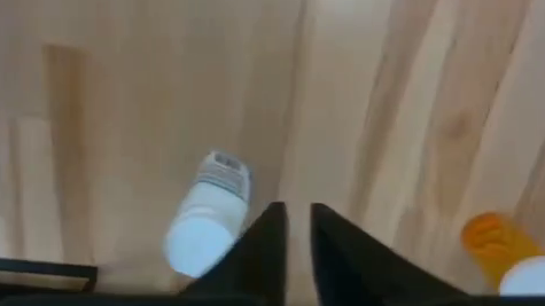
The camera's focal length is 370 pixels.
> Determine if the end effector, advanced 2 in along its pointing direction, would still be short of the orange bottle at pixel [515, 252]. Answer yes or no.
yes
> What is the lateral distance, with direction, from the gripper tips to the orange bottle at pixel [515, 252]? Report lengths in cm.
15.5 cm right or so.
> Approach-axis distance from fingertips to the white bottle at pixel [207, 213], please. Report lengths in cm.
Roughly 8.0 cm ahead of the tips.
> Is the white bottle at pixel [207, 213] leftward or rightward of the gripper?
Left, judging by the image.
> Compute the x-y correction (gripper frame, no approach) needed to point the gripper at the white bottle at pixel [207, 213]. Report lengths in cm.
The gripper should go 4.1 cm left and 4.3 cm down.
